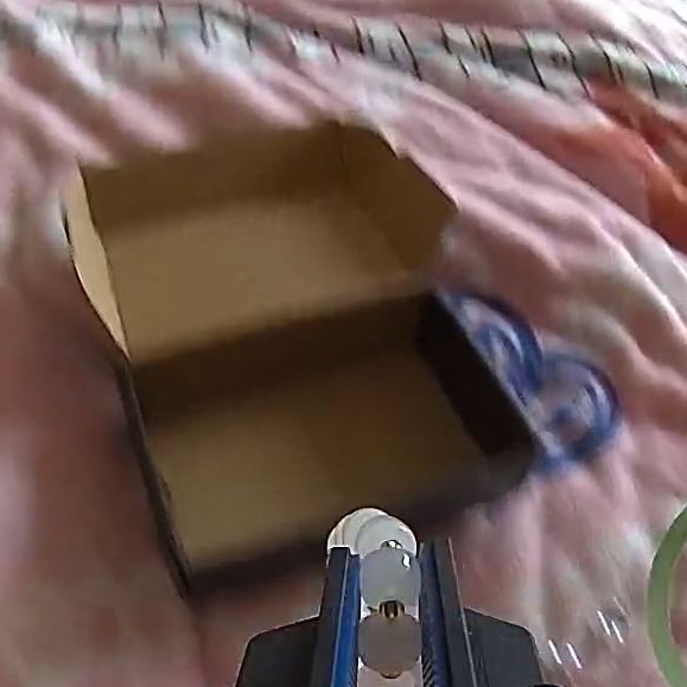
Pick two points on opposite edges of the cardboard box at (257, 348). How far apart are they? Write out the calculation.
Actual span ~ 14.7 cm
Edge pixels: (123, 391), (432, 293)
Apparent span = sqrt((432 - 123)**2 + (391 - 293)**2) = 324 px
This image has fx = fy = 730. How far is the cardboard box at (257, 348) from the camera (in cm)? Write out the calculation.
Distance = focal length * actual span / apparent span = 730 * 14.7 / 324 = 33.1 cm
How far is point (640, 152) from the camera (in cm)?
46.2
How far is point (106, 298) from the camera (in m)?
0.310
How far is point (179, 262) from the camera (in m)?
0.345
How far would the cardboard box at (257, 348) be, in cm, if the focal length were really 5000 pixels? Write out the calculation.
Distance = focal length * actual span / apparent span = 5000 * 14.7 / 324 = 226.9 cm
